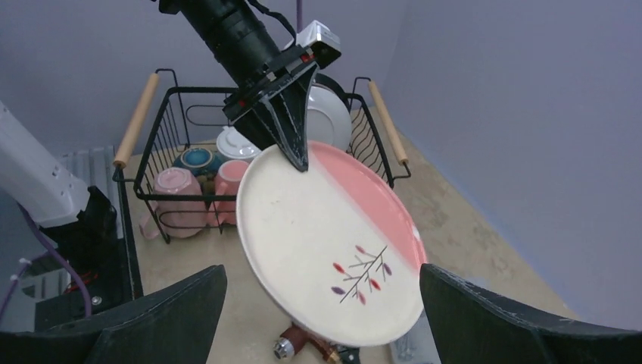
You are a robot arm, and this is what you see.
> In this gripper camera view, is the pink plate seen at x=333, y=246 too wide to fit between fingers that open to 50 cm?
No.
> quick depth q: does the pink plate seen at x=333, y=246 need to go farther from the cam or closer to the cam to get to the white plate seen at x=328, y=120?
Farther.
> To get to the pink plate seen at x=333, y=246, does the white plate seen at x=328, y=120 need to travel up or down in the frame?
Down.
